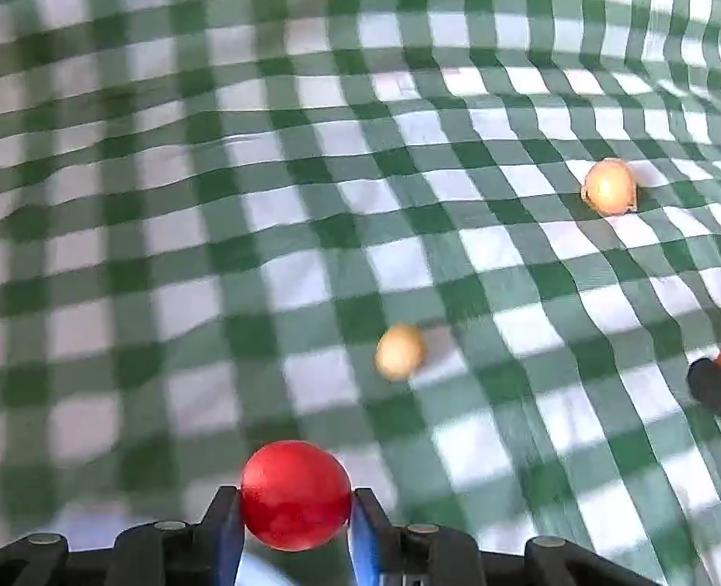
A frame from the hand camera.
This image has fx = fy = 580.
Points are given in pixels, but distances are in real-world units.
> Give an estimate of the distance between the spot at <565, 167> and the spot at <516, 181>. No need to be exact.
About 49 mm
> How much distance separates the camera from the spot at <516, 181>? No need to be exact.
About 380 mm
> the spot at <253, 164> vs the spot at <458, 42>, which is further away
The spot at <458, 42>
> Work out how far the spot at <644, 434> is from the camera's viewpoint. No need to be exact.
About 274 mm
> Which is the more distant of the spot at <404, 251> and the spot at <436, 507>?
The spot at <404, 251>
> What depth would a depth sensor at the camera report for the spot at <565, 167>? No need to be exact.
About 398 mm
